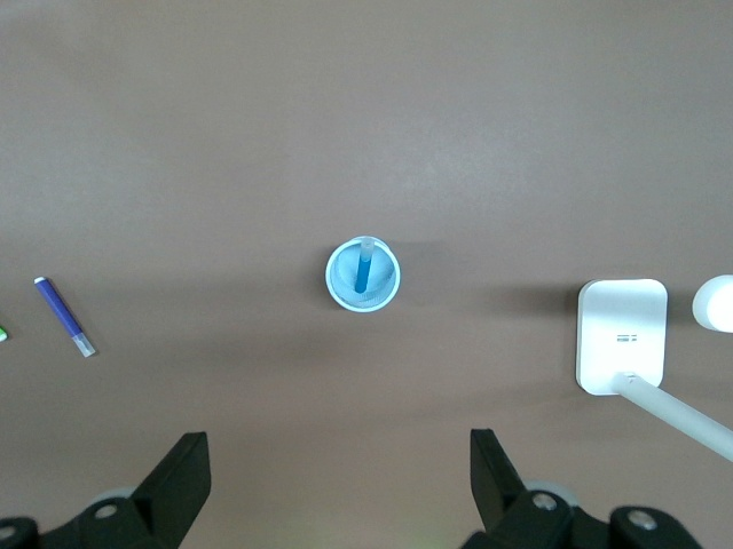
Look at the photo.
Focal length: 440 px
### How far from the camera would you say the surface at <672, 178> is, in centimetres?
roughly 60.5cm

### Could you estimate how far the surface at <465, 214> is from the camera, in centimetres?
roughly 61.7cm

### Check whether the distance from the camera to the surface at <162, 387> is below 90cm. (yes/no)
yes

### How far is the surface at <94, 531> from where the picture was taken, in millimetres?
roughly 96mm

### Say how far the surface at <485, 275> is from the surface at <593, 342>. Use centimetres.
roughly 18.0cm

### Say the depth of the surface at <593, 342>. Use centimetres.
roughly 62.1cm

